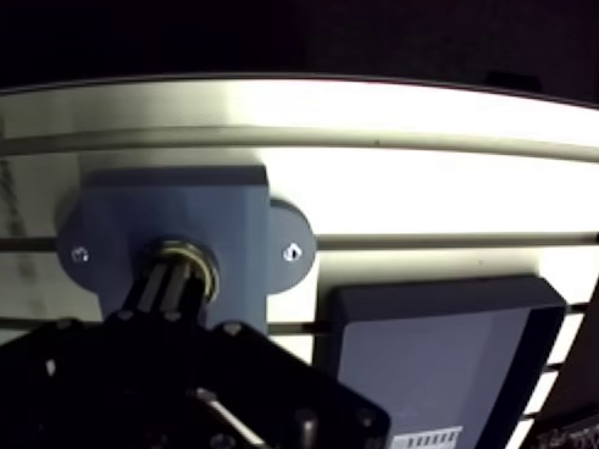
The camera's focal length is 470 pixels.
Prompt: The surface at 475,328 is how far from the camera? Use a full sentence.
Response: The surface at 475,328 has a depth from the camera of 0.244 m.

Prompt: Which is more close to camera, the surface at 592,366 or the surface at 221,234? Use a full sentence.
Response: Between the surface at 592,366 and the surface at 221,234, the one more in the foreground is the surface at 221,234.

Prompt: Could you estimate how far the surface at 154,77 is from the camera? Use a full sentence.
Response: The camera's distance to the surface at 154,77 comes out to 0.181 m.

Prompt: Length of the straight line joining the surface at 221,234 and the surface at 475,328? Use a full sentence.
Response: The distance of the surface at 221,234 from the surface at 475,328 is about 0.153 m.

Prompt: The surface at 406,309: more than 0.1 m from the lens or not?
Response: yes

